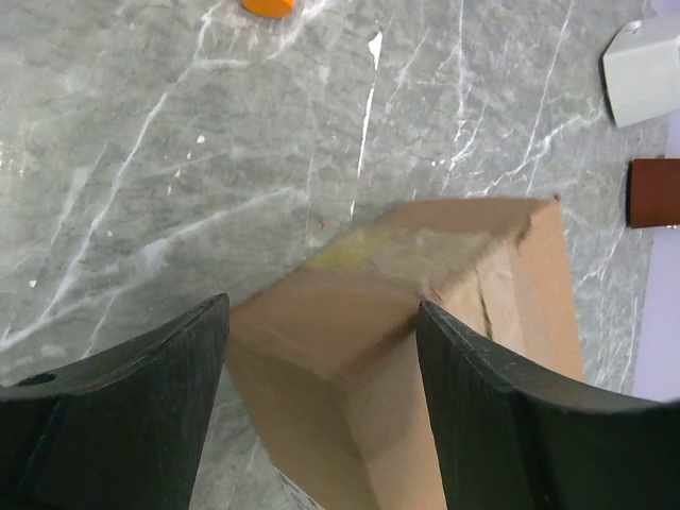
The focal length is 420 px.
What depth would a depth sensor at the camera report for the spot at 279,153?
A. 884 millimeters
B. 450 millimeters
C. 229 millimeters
C

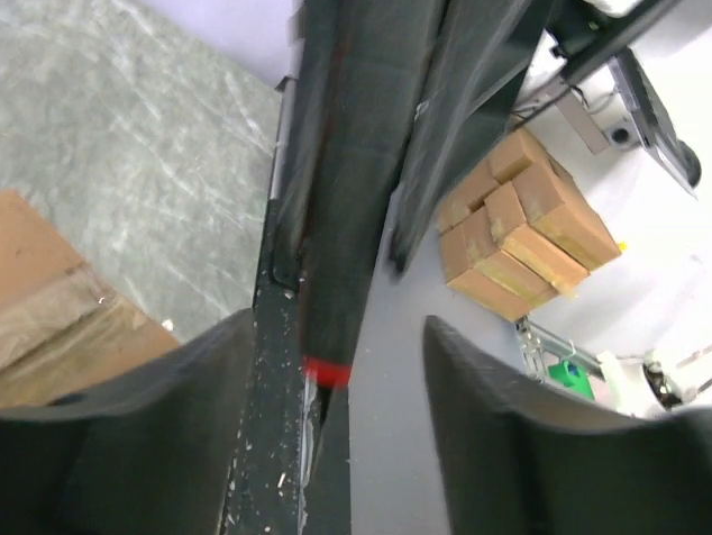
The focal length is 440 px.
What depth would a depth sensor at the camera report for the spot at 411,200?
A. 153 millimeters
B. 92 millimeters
B

